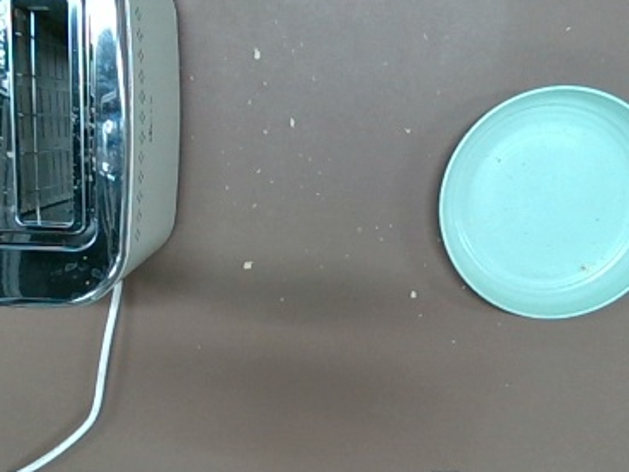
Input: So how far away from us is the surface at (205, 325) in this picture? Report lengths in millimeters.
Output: 605
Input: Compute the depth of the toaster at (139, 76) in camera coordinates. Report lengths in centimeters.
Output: 41.5
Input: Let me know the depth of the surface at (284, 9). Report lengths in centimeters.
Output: 55.8
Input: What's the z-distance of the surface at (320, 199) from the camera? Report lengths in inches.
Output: 23.1
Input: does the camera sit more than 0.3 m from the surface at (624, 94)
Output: Yes
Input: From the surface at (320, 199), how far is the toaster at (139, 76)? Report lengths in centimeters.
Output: 21.8
